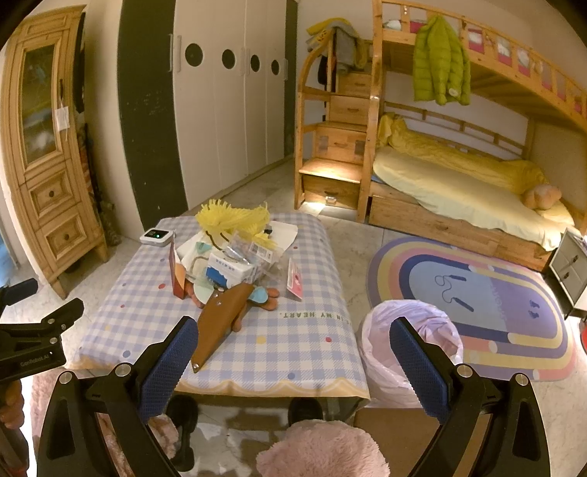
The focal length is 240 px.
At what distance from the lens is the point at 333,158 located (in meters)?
1.71

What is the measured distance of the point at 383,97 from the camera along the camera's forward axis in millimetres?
2071

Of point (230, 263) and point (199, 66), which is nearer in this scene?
point (230, 263)

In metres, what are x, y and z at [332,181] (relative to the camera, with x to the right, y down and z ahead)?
(0.263, -0.386, 1.566)

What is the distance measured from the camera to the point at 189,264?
373 mm

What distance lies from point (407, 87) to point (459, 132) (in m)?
0.75

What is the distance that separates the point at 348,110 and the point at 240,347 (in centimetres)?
201.6

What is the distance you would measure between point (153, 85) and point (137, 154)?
15.62 inches

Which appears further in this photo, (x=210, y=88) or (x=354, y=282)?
(x=210, y=88)

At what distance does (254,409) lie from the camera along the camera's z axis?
554 millimetres

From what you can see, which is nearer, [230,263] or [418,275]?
[230,263]

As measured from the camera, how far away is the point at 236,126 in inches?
67.93

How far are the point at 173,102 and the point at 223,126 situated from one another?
52.5 cm

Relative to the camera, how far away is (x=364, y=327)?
0.50 metres

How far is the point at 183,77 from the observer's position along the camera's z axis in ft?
3.53

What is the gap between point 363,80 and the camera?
1.85 meters

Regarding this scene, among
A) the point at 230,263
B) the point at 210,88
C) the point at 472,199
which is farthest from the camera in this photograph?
the point at 210,88

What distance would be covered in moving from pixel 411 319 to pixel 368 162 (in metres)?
0.97

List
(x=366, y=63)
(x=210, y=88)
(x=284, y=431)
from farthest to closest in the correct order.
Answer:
(x=366, y=63) → (x=210, y=88) → (x=284, y=431)

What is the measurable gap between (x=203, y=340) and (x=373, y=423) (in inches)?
12.40

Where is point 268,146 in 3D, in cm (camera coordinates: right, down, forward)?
(-25.3, -93.0, 227.0)

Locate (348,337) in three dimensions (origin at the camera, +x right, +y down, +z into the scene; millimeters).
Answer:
(85, 150, 338)

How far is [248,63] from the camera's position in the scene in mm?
1564
